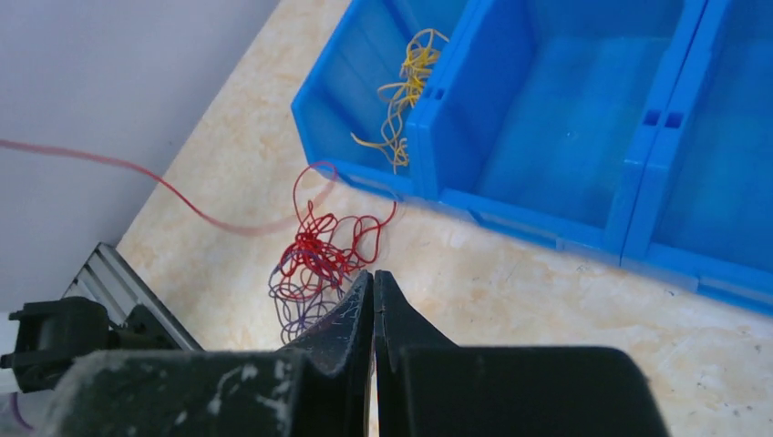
TCP lateral offset to the yellow coil near (422, 56) - 4.1 cm right
the blue bin near (717, 157) lateral position vs fingertips - 25.6 cm right
the yellow coil near (422, 56) forward distance from tips along the gripper's pointing direction - 30.5 cm
